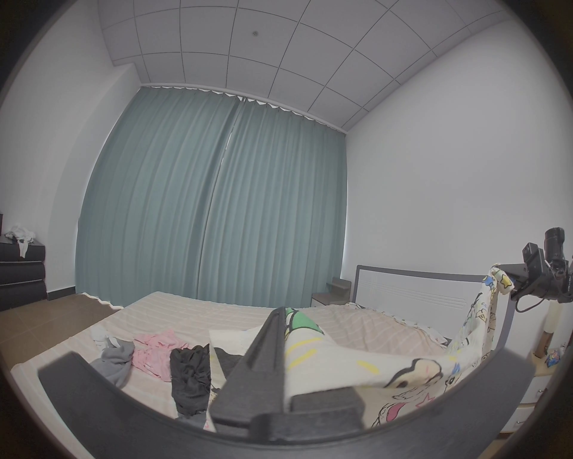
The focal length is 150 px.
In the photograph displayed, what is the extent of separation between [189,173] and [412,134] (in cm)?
227.6

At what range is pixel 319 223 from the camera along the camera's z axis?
1.88 metres

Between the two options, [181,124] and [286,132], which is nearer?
[181,124]

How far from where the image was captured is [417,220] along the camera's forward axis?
40.14 inches

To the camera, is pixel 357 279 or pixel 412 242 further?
pixel 357 279

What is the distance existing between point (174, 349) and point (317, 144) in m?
2.44

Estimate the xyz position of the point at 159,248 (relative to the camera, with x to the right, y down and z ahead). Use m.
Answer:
(-1.265, 0.189, 1.269)

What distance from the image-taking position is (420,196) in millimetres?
1008

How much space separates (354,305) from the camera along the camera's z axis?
144.0 cm

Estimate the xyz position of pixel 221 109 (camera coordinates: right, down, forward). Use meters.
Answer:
(-0.828, -1.540, 1.587)

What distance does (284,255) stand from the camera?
1702 millimetres

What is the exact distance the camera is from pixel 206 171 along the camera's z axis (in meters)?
1.47

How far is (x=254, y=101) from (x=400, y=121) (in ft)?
6.10

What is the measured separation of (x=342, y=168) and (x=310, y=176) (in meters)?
0.58

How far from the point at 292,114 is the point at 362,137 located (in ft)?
3.44

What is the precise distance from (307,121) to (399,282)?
2.33 metres

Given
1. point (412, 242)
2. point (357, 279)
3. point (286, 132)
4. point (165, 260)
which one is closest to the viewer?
point (412, 242)

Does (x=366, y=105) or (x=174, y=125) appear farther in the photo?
(x=366, y=105)

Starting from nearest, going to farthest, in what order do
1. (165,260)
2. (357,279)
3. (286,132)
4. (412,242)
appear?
(412,242)
(165,260)
(357,279)
(286,132)

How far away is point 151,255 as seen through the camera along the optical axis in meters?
1.23

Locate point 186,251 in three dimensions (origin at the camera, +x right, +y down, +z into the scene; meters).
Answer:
(-0.965, 0.216, 1.341)

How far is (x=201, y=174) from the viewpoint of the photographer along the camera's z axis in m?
1.46

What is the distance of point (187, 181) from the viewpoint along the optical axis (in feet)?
4.63
